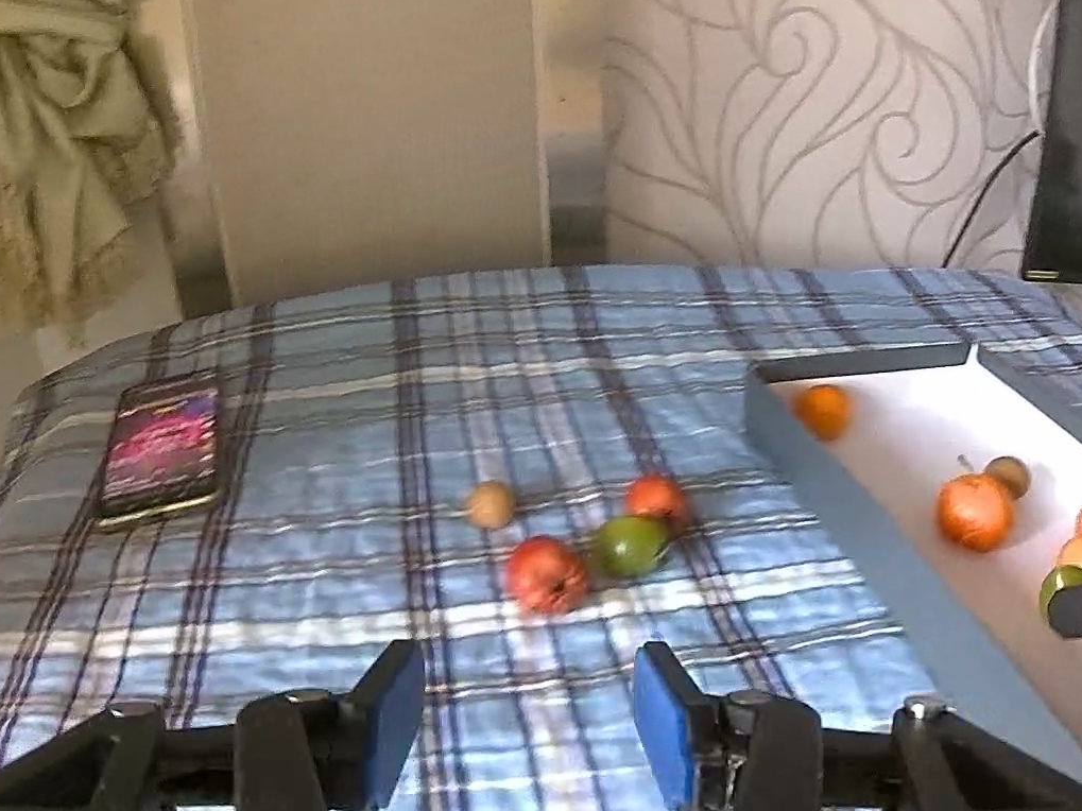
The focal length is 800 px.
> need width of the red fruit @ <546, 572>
around 1.4 in
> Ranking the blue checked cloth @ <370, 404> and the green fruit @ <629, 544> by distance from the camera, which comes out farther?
the blue checked cloth
